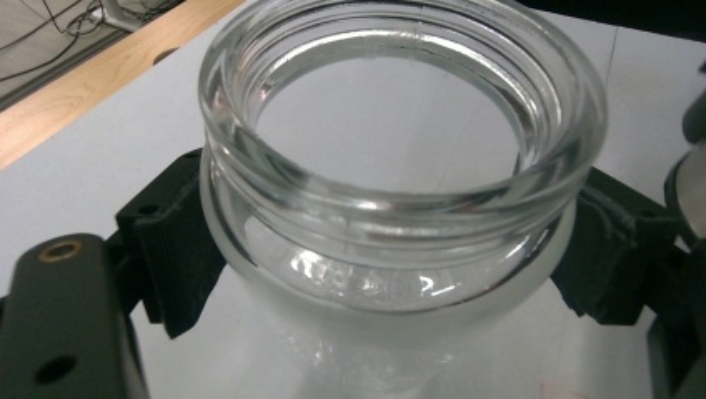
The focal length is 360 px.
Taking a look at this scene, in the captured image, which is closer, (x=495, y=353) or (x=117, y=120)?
(x=495, y=353)

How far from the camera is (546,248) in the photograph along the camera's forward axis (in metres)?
0.080

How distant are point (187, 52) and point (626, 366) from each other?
0.429 m

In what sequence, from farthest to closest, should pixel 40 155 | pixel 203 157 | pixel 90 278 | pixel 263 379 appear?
pixel 40 155
pixel 263 379
pixel 203 157
pixel 90 278

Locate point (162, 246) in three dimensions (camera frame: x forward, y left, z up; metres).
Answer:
(0.072, 0.038, -0.009)

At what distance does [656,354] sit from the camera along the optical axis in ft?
0.219

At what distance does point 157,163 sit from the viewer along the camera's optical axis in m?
0.274

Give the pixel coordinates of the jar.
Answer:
[392,206]

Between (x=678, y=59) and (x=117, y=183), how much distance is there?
540 mm

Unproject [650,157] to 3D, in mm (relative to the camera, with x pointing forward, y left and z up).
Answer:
(286, -237, 34)

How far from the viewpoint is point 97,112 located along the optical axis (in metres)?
0.308

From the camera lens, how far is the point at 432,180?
24.5cm

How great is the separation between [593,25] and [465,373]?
1.388ft

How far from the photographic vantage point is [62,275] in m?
0.062

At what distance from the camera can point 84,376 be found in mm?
46

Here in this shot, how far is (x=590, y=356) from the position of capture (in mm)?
195

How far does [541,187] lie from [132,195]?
26.7 cm

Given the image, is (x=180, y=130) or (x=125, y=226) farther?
(x=180, y=130)
